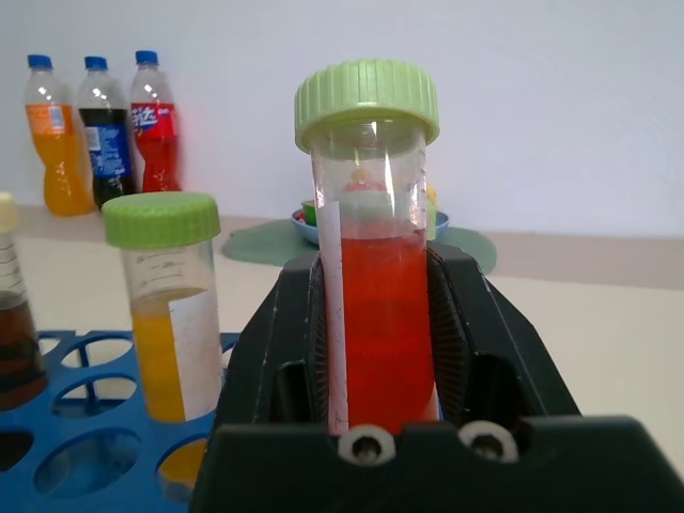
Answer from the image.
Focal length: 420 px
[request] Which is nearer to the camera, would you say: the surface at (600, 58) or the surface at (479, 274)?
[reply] the surface at (479, 274)
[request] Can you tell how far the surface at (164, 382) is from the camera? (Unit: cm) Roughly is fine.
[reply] about 14 centimeters
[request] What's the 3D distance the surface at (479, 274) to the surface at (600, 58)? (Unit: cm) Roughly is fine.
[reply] about 57 centimeters
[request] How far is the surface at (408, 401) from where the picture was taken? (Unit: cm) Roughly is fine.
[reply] about 9 centimeters
